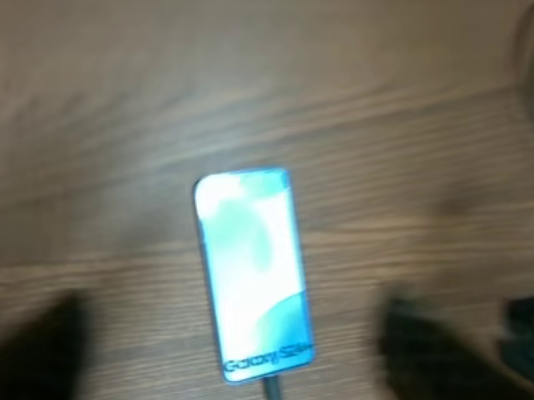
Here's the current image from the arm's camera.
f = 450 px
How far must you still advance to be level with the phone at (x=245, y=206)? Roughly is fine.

9 inches.

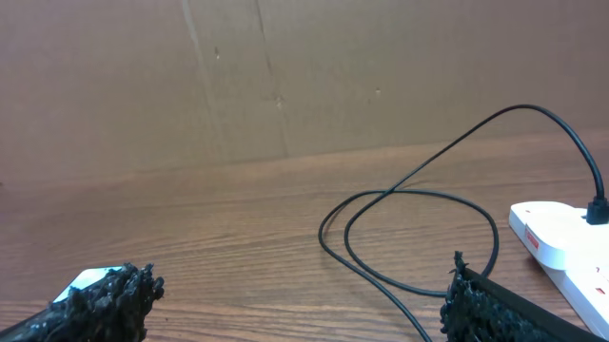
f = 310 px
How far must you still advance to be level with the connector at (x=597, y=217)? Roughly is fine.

6 inches.

